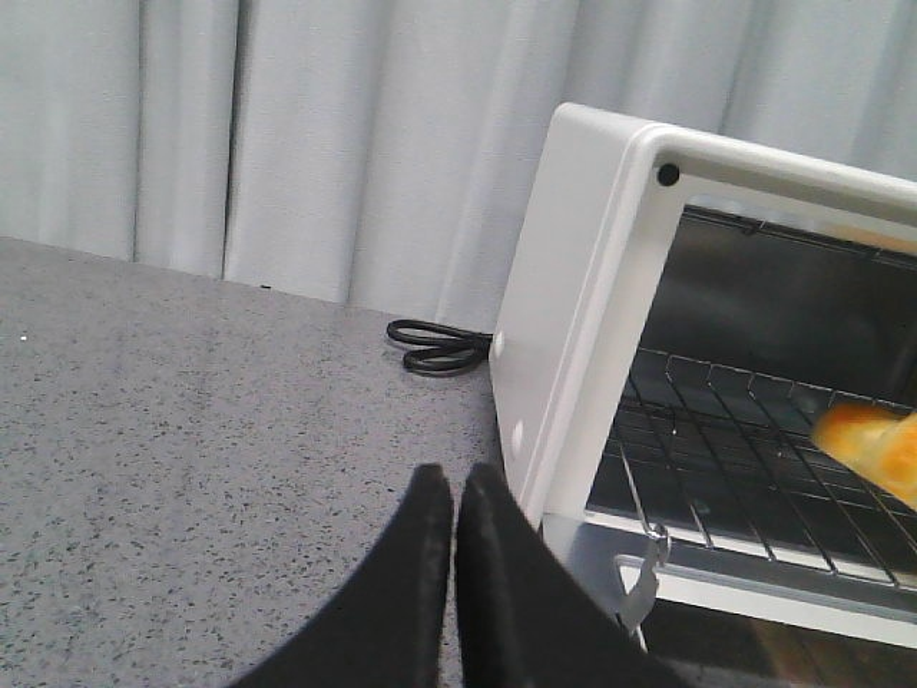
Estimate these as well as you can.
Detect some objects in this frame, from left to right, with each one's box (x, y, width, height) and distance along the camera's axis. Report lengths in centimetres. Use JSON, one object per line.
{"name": "black coiled cable", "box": [387, 320, 104, 56], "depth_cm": 54.6}
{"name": "white toaster oven", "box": [490, 105, 427, 543], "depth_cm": 49.0}
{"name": "yellow bread", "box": [812, 404, 105, 106], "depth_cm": 30.8}

